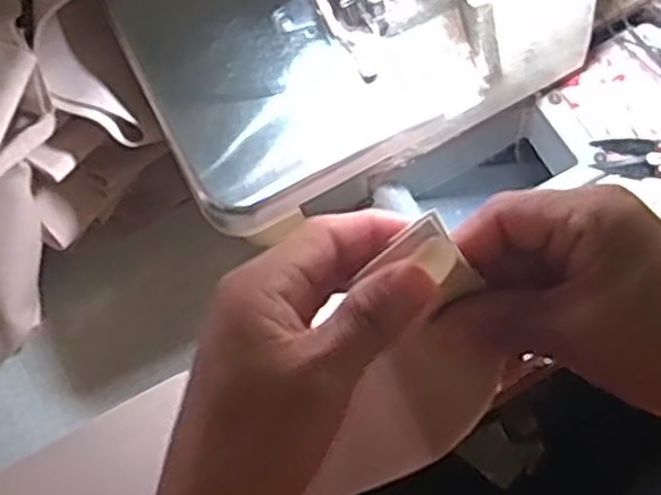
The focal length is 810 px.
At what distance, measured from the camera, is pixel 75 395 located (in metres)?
0.440

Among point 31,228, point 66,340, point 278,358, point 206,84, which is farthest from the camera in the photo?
point 66,340

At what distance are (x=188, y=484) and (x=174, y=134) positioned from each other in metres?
0.176

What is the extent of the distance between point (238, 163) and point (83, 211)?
0.116 metres

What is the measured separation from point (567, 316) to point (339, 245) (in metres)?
0.077

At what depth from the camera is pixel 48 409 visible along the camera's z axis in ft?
1.440

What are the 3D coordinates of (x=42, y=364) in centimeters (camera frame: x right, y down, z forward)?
(-15.4, 6.2, 45.1)

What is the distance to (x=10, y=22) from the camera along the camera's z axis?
387 mm

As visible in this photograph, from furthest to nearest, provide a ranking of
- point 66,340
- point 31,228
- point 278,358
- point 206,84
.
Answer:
point 66,340, point 31,228, point 206,84, point 278,358

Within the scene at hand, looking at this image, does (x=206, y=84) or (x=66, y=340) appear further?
(x=66, y=340)

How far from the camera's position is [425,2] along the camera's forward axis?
1.226 feet

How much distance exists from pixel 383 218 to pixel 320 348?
0.055 metres

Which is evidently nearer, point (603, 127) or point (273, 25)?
point (273, 25)

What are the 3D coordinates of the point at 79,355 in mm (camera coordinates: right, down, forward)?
(-137, 59, 459)

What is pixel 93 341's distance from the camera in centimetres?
46.6

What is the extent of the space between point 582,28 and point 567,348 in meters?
0.231

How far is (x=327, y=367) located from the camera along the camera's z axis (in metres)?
0.246

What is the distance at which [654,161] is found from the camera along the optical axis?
0.443 metres

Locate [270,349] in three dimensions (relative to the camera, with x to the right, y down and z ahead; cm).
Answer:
(-1.8, 3.0, 24.7)

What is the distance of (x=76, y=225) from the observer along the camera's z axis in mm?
430

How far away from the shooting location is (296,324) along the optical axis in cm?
25.7

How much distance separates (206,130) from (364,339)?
15.8 cm
